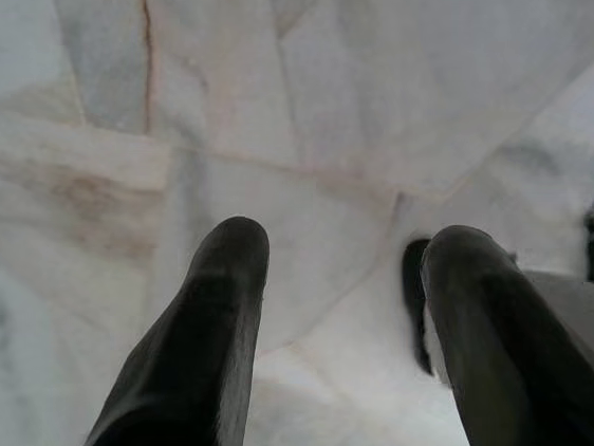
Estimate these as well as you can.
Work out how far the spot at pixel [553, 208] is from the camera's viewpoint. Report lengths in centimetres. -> 58.5 centimetres
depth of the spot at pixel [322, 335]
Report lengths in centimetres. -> 64.7 centimetres
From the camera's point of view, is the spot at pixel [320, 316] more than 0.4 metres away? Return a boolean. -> True
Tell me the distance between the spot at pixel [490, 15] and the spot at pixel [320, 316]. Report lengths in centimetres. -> 49.2 centimetres
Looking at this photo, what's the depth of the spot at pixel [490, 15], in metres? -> 0.580 metres
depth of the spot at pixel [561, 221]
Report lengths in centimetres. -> 58.5 centimetres
